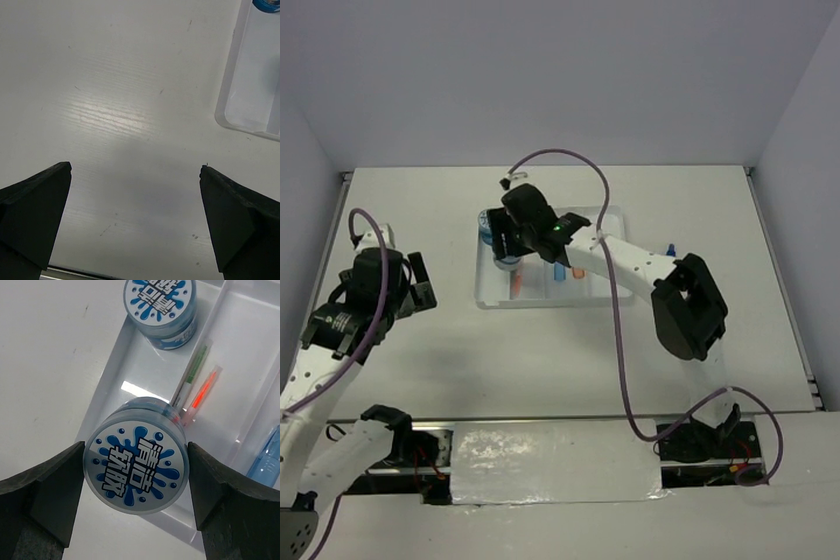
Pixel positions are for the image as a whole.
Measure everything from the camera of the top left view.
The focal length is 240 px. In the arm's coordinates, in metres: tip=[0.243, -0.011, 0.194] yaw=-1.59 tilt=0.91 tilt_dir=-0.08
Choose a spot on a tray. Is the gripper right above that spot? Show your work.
Tray: at (246, 116)
Where the gripper would land: (129, 157)
Offset right in the image ≈ 0.168 m
Offset up in the image ≈ 0.060 m
Image right, in the arm's axes = (cos(yaw), sin(yaw)) = (cos(-1.59), sin(-1.59)) = (-0.019, -1.000)
Image up, in the arm's axes = (-sin(yaw), cos(yaw)) = (1.000, -0.019)
Move = offset right × image right + offset up × image up = 0.168 × (-0.019, -1.000) + 0.060 × (1.000, -0.019) = (0.057, -0.169) m
Goal = tip + move = (0.243, -0.011) + (0.057, -0.169) = (0.300, -0.180) m
Distance to move = √(0.057² + (-0.169)²) = 0.178 m
Lined up (within 0.02 m)? 0.178 ≥ 0.02, so no
